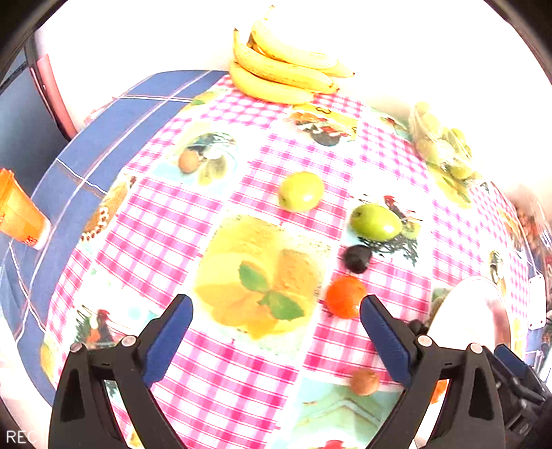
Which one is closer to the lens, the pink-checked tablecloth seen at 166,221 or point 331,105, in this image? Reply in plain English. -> Of the pink-checked tablecloth seen at 166,221 and point 331,105, the one in front from the camera's view is the pink-checked tablecloth seen at 166,221.
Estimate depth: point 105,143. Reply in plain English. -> In camera coordinates, point 105,143 has a depth of 10.2 in.
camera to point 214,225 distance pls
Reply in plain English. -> Point 214,225 sits 8.0 in from the camera.
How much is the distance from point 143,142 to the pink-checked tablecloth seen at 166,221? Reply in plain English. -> Measured point to point, point 143,142 and the pink-checked tablecloth seen at 166,221 are 6.4 in apart.
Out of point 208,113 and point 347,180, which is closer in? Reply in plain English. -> Between point 347,180 and point 208,113, the nearer to the camera turns out to be point 347,180.
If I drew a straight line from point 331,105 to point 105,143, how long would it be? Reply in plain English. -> The vector from point 331,105 to point 105,143 has a length of 16.3 in.
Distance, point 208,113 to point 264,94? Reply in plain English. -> distance from point 208,113 to point 264,94 is roughly 3.8 in
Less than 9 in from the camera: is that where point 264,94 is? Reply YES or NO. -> NO
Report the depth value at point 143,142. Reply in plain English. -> The depth of point 143,142 is 10.0 in.
